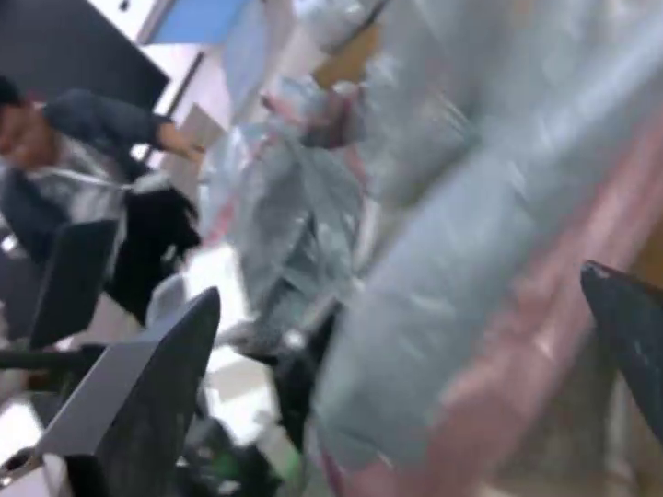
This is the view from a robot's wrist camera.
**For this image, determine the depth of pixel (189, 9).
1) 27.5 ft
2) 40.1 ft
3) 18.9 ft**
3

**40 ft: is pixel (175, 48) farther than that from the camera?
1) Yes
2) No**
2

**Which has the larger depth value, pixel (315, 157) or pixel (173, 73)?
1) pixel (173, 73)
2) pixel (315, 157)**
1

**Depth of pixel (157, 85) from the viewer?
1) 4.5 ft
2) 19.4 ft
3) 9.4 ft**
2

**Estimate the camera's range to pixel (107, 9).
1) 18.0 ft
2) 26.3 ft**
1

**Could you work out the distance between pixel (175, 48) and pixel (315, 157)?
1) 6.2 ft
2) 19.4 ft
3) 11.0 ft
4) 3.5 ft**
2

